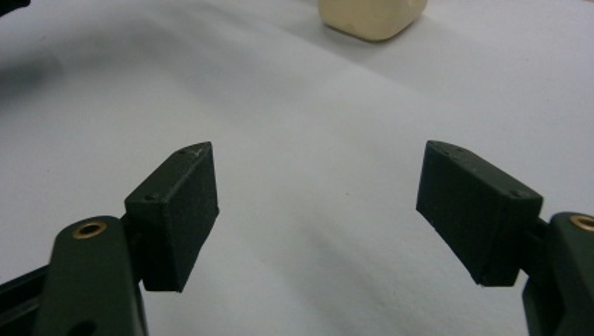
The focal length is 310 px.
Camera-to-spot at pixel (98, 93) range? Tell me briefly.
Around 26.4 cm.
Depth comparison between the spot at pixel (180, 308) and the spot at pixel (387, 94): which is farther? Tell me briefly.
It would be the spot at pixel (387, 94).
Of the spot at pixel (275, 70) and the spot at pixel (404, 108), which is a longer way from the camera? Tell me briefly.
The spot at pixel (275, 70) is more distant.
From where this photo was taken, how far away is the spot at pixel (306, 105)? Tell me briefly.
That's 22.9 cm.
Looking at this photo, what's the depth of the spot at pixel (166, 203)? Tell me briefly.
6.9 cm, roughly.
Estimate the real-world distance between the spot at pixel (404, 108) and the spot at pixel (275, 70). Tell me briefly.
About 11.2 cm, straight-line.
